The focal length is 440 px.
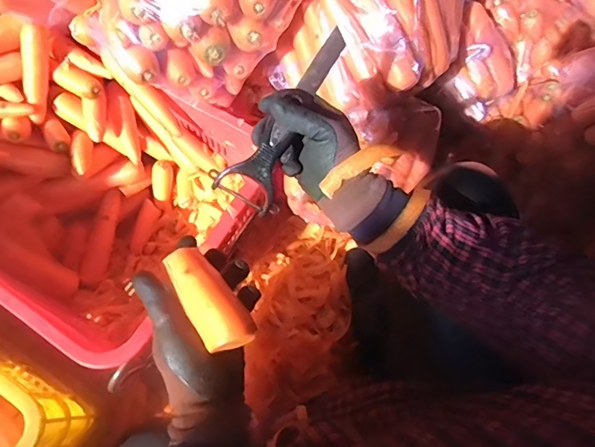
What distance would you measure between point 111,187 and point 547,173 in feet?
2.758

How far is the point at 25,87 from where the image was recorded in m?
0.697

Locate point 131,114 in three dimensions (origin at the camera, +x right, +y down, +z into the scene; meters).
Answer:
(-0.301, -0.197, 0.775)

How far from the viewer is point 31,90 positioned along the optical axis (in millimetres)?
699

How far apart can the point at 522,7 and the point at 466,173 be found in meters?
0.697

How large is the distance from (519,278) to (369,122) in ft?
1.242

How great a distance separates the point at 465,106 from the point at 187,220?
58.4 cm

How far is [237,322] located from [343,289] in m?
0.517

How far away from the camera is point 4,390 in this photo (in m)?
0.533

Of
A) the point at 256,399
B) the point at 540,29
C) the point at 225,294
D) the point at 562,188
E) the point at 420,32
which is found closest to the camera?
the point at 225,294

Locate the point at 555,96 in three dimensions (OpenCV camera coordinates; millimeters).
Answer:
(493, -243, 863)

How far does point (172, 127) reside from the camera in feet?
2.387

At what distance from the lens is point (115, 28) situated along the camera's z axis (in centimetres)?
58.0

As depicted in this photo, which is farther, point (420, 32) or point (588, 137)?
point (588, 137)

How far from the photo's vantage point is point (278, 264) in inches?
34.79

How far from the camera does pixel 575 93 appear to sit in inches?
32.88

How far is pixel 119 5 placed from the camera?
1.932 feet

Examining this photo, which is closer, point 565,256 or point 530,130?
point 565,256

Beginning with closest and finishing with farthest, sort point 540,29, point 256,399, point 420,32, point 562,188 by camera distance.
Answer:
point 420,32 → point 256,399 → point 562,188 → point 540,29

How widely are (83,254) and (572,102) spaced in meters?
0.977

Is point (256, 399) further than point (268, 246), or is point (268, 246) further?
point (268, 246)

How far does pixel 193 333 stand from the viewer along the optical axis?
378 millimetres

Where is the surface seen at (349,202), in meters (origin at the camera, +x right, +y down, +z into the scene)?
(0.048, -0.020, 0.418)
